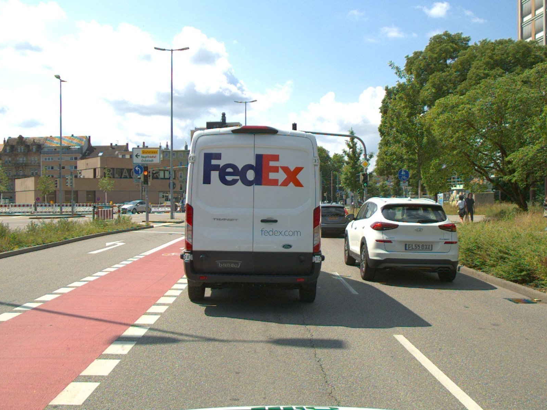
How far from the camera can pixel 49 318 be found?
7195 millimetres

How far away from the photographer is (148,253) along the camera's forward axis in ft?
52.0

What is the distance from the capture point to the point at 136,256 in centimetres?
1475

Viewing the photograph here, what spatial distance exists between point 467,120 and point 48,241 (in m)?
24.3

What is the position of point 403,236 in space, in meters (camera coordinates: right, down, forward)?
(2.46, 0.57, 10.52)

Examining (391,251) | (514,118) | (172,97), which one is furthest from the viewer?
(172,97)

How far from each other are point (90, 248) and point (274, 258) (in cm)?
1114

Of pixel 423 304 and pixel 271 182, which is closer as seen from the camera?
pixel 271 182

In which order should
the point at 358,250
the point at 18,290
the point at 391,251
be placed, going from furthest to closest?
the point at 358,250, the point at 391,251, the point at 18,290

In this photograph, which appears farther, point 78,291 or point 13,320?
point 78,291

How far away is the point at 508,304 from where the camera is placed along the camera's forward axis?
342 inches

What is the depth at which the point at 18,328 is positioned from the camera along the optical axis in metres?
6.58

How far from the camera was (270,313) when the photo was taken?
25.3 feet

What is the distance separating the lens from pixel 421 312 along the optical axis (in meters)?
7.98

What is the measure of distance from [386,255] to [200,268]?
4.40 metres

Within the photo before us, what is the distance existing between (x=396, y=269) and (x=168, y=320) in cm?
554

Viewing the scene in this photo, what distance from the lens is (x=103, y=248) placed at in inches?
676

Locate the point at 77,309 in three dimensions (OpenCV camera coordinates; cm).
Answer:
(-276, 140, 773)

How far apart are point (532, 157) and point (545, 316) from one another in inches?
1039

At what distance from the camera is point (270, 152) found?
302 inches

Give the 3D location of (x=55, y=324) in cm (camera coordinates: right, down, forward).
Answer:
(-273, 142, 688)

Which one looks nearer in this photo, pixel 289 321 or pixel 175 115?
pixel 289 321

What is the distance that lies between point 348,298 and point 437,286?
2430 millimetres
